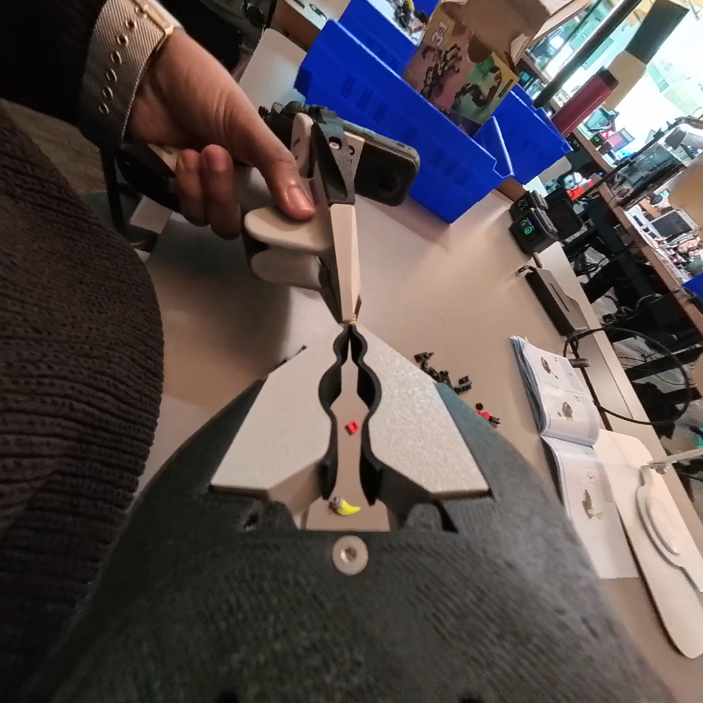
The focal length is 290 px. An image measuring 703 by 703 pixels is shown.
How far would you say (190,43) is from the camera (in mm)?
156

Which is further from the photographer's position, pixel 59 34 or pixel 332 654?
pixel 59 34

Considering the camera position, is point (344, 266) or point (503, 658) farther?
point (344, 266)

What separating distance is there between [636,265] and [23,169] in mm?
2217

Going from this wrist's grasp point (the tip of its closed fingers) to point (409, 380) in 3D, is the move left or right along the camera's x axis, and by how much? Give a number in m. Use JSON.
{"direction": "right", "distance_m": 0.019}

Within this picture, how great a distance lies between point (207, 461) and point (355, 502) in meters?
0.15

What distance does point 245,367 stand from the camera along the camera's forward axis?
0.20 metres

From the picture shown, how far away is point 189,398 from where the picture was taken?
0.18m

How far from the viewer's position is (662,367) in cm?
157.3

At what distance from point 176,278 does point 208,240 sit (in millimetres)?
46

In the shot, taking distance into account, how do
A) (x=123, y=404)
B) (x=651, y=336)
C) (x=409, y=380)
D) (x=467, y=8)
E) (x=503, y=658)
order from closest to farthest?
(x=503, y=658), (x=409, y=380), (x=123, y=404), (x=467, y=8), (x=651, y=336)

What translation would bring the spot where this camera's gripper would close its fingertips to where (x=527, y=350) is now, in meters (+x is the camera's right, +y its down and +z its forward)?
(0.235, 0.014, 0.241)

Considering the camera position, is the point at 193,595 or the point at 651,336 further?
the point at 651,336

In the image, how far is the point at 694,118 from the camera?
1.45 metres

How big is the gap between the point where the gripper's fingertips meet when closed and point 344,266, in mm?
31

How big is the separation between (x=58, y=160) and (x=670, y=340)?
101.86 inches

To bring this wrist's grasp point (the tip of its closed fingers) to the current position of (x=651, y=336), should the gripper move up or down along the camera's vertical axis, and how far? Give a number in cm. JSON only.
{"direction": "up", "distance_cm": 6.2}

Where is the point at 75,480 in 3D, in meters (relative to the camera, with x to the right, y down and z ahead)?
(-0.100, 0.047, 0.107)

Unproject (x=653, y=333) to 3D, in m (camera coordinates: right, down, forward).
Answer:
(1.506, -0.090, 1.471)

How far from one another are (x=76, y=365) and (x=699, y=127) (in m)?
2.48

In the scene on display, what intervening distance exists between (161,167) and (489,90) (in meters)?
0.47

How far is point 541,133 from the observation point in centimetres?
61.3

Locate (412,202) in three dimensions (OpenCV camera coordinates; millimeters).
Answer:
(92, -225, 445)

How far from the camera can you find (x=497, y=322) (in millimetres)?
409

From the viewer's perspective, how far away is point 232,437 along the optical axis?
76mm

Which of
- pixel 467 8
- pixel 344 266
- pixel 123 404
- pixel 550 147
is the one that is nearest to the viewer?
pixel 123 404

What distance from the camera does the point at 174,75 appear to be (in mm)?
156
